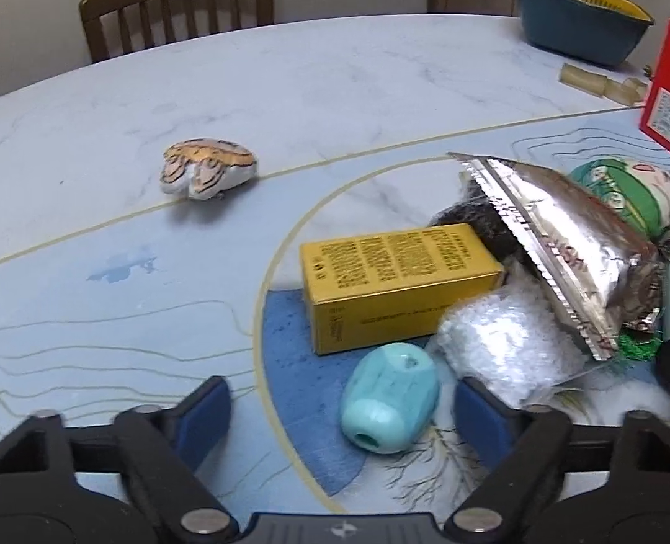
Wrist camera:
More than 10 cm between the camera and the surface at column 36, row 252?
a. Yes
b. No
a.
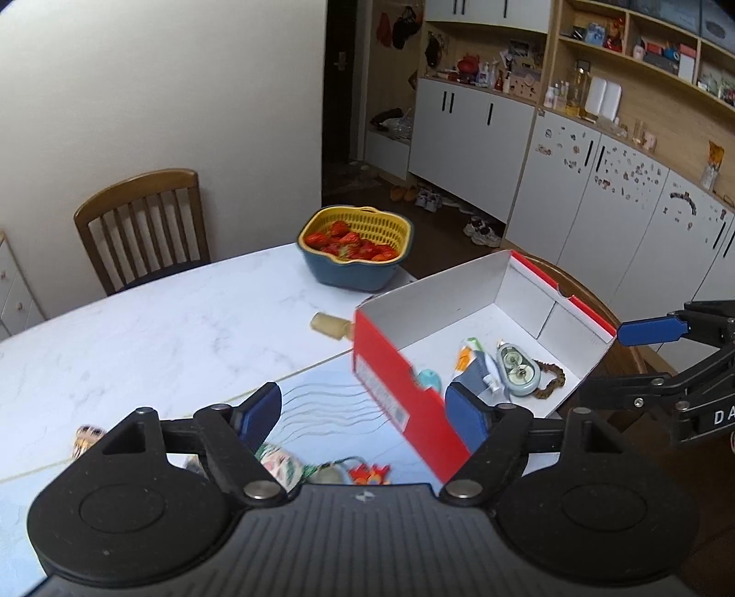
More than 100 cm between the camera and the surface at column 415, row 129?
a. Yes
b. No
a.
